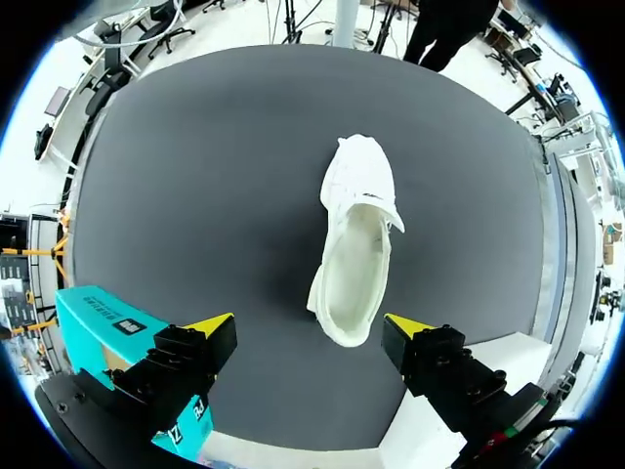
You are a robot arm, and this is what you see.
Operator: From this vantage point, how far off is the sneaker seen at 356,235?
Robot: 0.243 m
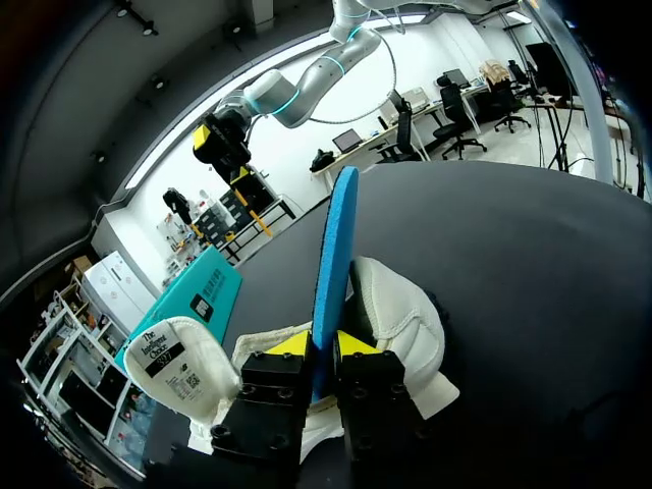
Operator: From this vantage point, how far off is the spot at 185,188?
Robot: 2.767 m
